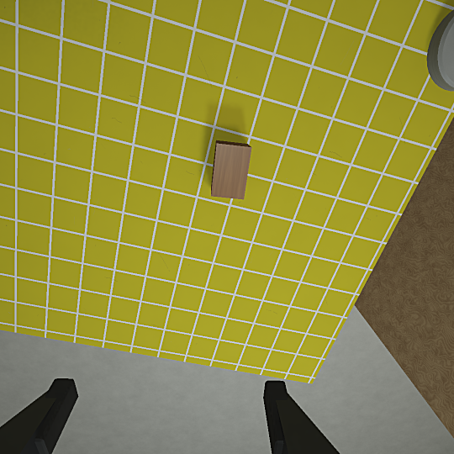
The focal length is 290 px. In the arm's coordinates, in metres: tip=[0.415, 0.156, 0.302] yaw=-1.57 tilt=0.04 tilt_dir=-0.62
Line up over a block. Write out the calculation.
Block: pixel (230, 169)
Where the gripper would land: (199, 182)
Gap right in the picture ≈ 0.039 m
Gap up in the picture ≈ 0.024 m
Picture right, in the arm's axes = (cos(yaw), sin(yaw)) = (cos(-1.57), sin(-1.57)) = (0.001, -1.000)
Picture up, in the arm's axes = (-sin(yaw), cos(yaw)) = (1.000, 0.001)
Move = gap right × picture right + gap up × picture up = 0.039 × (0.001, -1.000) + 0.024 × (1.000, 0.001) = (0.024, -0.039) m
New position = tip + move = (0.415, 0.156) + (0.024, -0.039) = (0.439, 0.117) m
Length of the move = √(0.024² + (-0.039)²) = 0.046 m
Lined up to begin with (within 0.02 m)? 0.046 ≥ 0.02, so no
